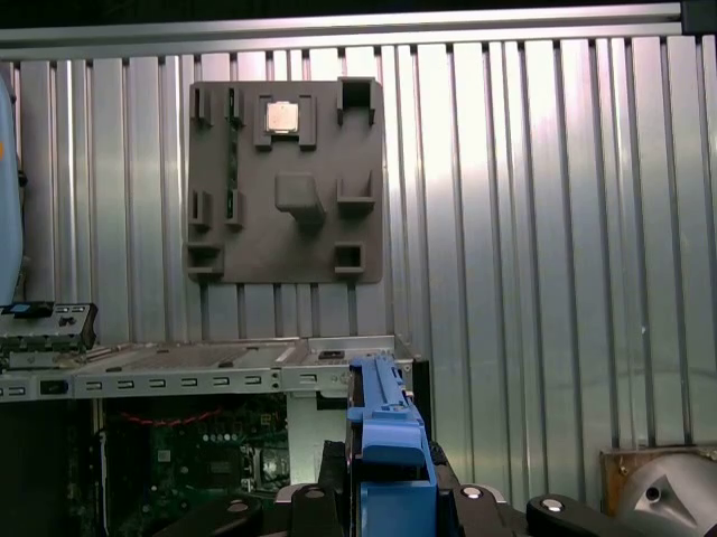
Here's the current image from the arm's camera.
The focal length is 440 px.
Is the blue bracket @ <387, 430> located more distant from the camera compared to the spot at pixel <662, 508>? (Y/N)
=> N.
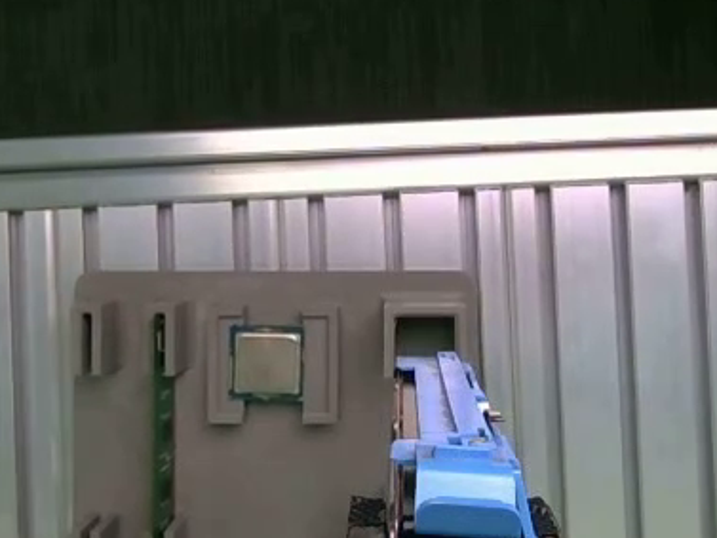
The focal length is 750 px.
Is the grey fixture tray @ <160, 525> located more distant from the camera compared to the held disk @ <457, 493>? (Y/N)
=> Y.
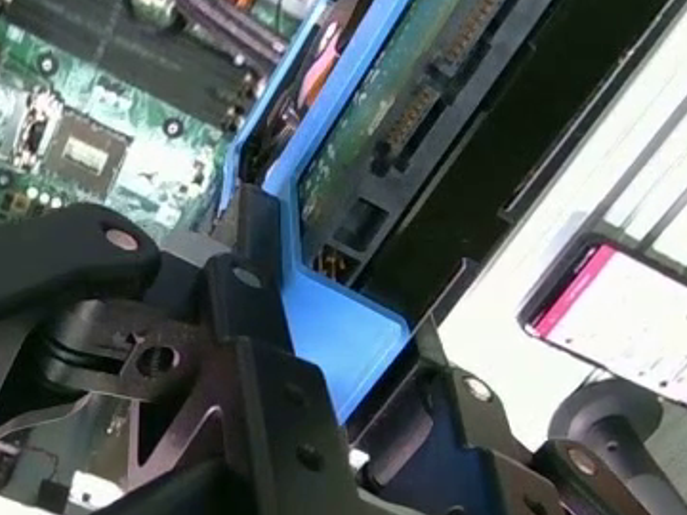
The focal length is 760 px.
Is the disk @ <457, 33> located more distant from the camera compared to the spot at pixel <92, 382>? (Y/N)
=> Y.
